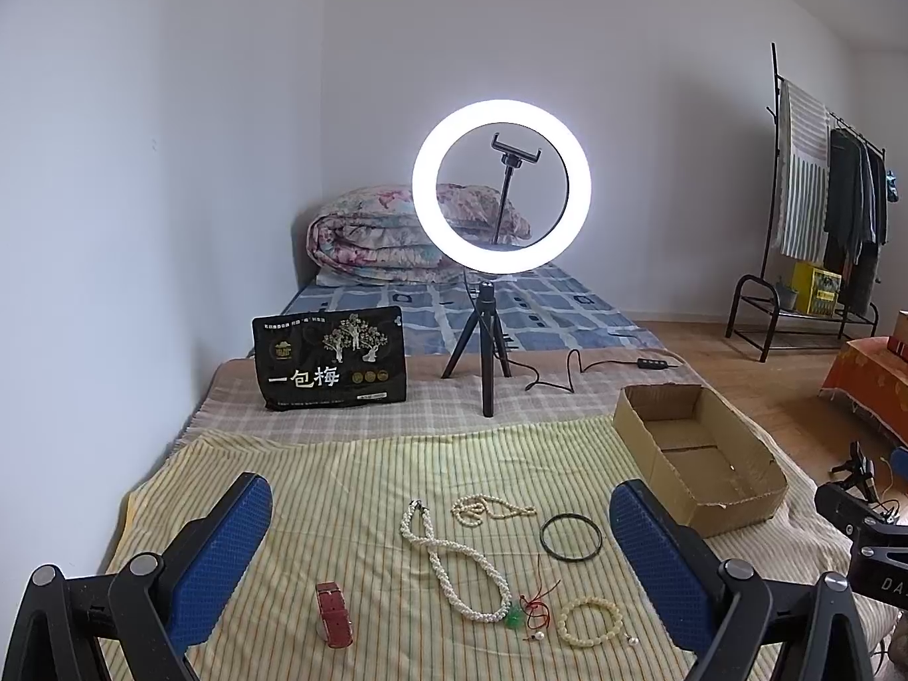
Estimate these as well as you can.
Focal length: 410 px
From the red watch near [329, 595] to the black snack bag near [311, 359] it is 395 mm.
The longest side of the black snack bag is approximately 235 mm.
The z-distance from the camera to the black snack bag is 610 mm.
The camera sees the red watch at a depth of 283 mm.
